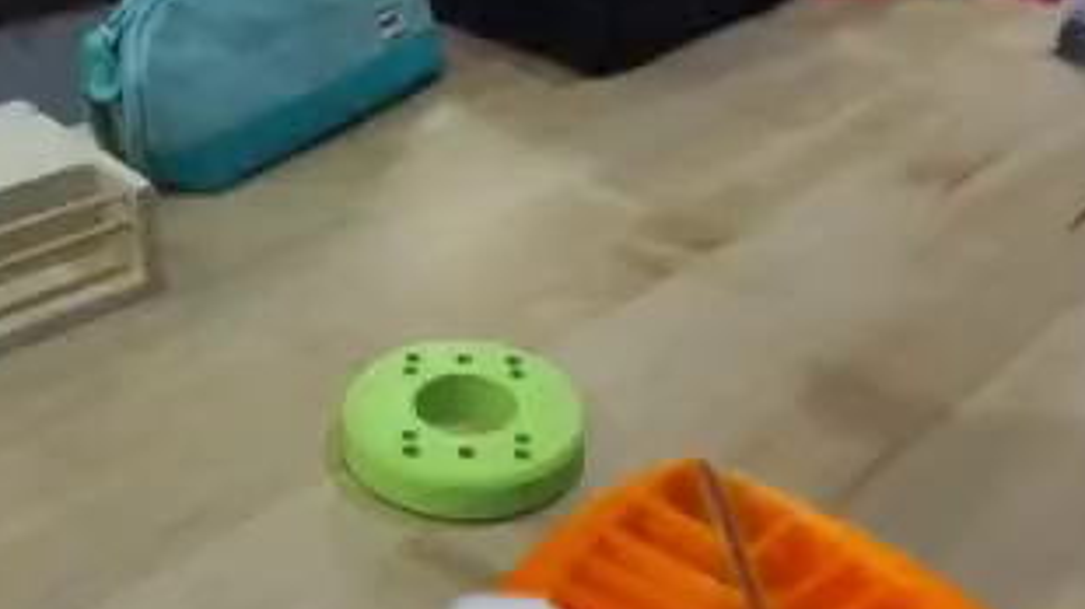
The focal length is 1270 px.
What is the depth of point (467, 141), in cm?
68.7
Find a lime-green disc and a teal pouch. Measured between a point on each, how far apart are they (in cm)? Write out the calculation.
Lime-green disc: at (460, 411), depth ~ 47.8 cm
Teal pouch: at (274, 36), depth ~ 64.3 cm
Difference across the image ~ 21.3 cm
Depth difference = 64.3 - 47.8 = 16.5 cm
Straight-line distance = sqrt(difference across the image**2 + depth difference**2) = sqrt(21.3**2 + 16.5**2) = 26.9 cm
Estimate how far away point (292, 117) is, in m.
0.66
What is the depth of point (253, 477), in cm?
45.6
